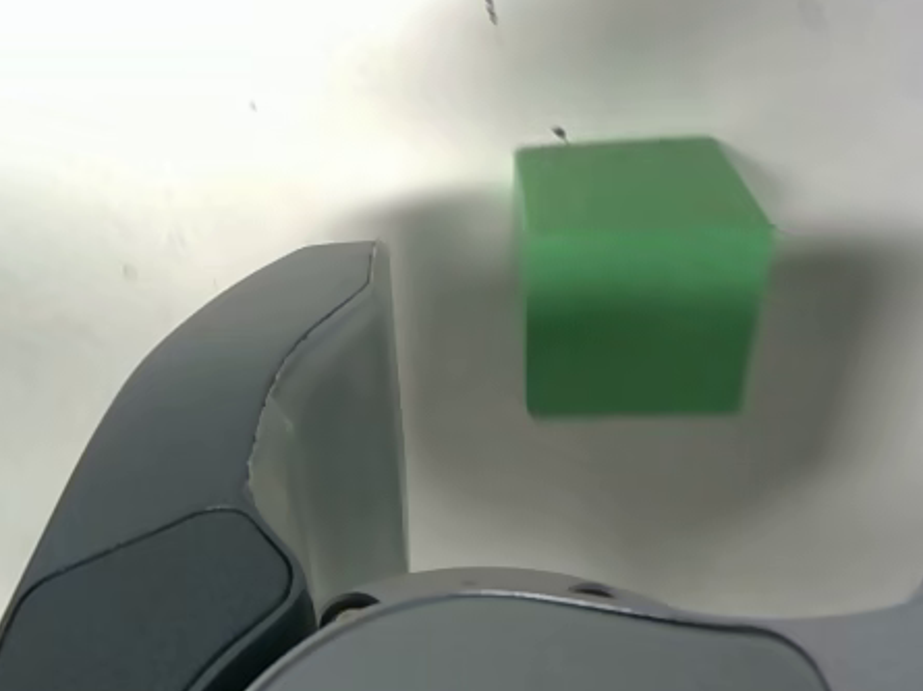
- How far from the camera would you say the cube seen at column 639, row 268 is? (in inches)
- 5.3 inches.
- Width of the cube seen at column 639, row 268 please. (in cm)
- 4.0 centimetres.
